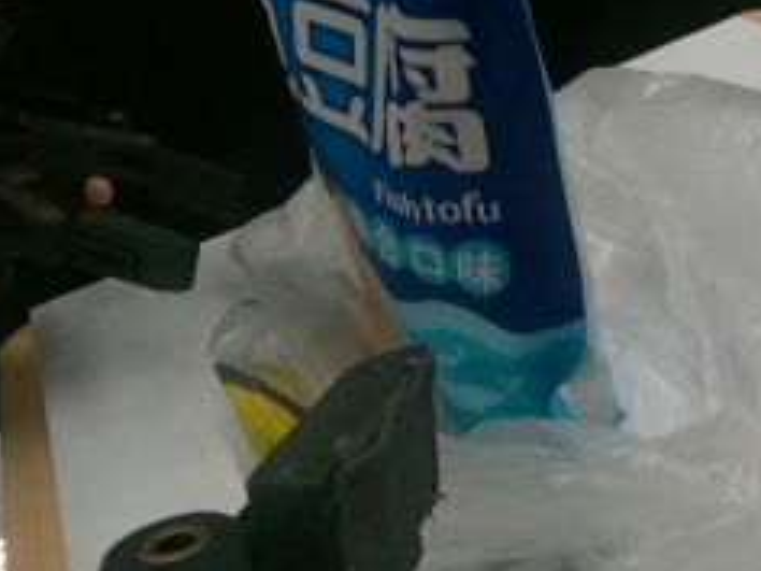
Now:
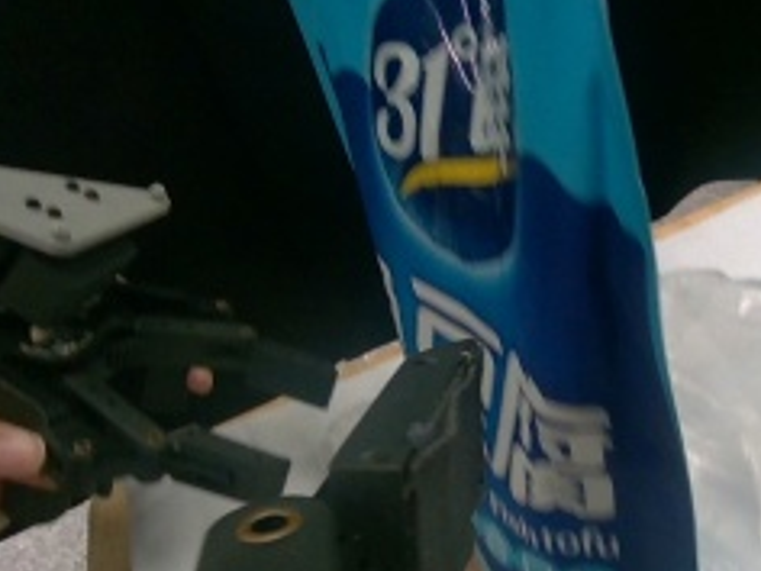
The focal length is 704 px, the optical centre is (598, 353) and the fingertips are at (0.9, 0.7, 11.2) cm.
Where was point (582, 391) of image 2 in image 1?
[440, 5]
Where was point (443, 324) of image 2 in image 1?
[318, 10]
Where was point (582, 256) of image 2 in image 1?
out of view
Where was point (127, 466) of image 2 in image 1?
[21, 236]
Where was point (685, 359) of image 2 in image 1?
[595, 148]
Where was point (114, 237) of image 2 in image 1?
out of view
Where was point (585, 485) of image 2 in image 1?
[456, 128]
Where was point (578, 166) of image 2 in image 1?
out of view
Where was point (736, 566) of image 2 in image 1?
[644, 333]
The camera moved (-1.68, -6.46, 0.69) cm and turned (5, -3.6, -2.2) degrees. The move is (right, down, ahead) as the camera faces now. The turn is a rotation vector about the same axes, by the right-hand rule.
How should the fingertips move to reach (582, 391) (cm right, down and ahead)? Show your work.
Match in image 1: (440, 5)
Lens distortion: small
Corrected for the turn = (440, 5) rotated by (-5, 3.6, 2.2) degrees = (503, 77)
Disparity in y = 77 − 391 = -314 px
Pixels from centre = 77 − 353 = -276 px
Depth = (focal length × move down − pixels from centre × move ahead) ÷ disparity = (704 × (-6.46) − (-276) × 0.69) ÷ (-314) = (-4547.84 − (-190.44)) ÷ (-314) = -4357.4 ÷ (-314) = 13.9 cm
Right of the camera = (x − centre x) × depth ÷ focal length = (582 − 598) × 13.9 ÷ 704 = -0.3 cm
Down from the camera = (y − centre y) × depth ÷ focal length = (391 − 353) × 13.9 ÷ 704 = 0.8 cm
Offset = (right, down, depth) − fingertips = (-0.3, 0.8, 13.9) − (0.9, 0.7, 11.2) = (-1.2, 0.1, 2.7) cm
If I closed now, would that point be between the fingertips? no
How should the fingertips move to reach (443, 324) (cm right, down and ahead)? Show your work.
Match in image 1: (318, 10)
Lens distortion: small
Corrected for the turn = (318, 10) rotated by (-5, 3.6, 2.2) degrees = (389, 81)
Disparity in y = 81 − 324 = -243 px
Pixels from centre = 81 − 353 = -272 px
Depth = (focal length × move down − pixels from centre × move ahead) ÷ disparity = (704 × (-6.46) − (-272) × 0.69) ÷ (-243) = (-4547.84 − (-187.68)) ÷ (-243) = -4360.16 ÷ (-243) = 17.9 cm
Right of the camera = (x − centre x) × depth ÷ focal length = (443 − 598) × 17.9 ÷ 704 = -3.9 cm
Down from the camera = (y − centre y) × depth ÷ focal length = (324 − 353) × 17.9 ÷ 704 = -0.7 cm
Offset = (right, down, depth) − fingertips = (-3.9, -0.7, 17.9) − (0.9, 0.7, 11.2) = (-4.8, -1.4, 6.7) cm
If I closed now, would that point be between the fingertips? no
